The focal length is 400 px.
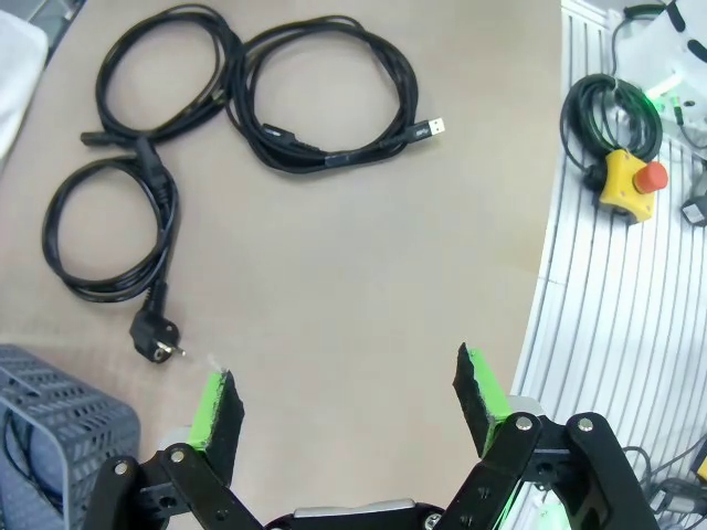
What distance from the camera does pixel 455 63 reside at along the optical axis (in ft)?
1.139

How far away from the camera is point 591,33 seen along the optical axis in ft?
1.702

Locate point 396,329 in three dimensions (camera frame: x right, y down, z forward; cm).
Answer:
(3.4, 4.8, 32.2)

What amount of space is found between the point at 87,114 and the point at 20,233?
0.150 meters

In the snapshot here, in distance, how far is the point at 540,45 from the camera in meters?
0.353

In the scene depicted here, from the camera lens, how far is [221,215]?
33.0 cm

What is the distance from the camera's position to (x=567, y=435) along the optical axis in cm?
9.0

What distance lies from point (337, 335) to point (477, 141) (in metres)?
0.211

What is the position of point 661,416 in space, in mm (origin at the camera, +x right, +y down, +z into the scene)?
(468, 223, 453)

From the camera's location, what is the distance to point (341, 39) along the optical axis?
349 mm

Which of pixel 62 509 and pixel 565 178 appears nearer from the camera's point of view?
pixel 62 509

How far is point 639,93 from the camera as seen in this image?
0.467 m

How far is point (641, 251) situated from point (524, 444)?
0.548m

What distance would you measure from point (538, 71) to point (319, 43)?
0.225 metres

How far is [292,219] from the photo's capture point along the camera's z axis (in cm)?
33.0

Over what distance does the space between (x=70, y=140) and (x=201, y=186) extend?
0.182 metres

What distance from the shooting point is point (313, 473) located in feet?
1.014

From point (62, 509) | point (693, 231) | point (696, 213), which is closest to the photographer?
point (62, 509)

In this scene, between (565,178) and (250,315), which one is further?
(565,178)

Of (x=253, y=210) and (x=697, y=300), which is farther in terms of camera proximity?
(x=697, y=300)

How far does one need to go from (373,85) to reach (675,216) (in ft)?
1.697

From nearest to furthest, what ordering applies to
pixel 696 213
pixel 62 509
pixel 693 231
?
pixel 62 509, pixel 696 213, pixel 693 231

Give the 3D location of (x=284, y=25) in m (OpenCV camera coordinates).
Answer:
(-0.067, -0.235, 0.332)
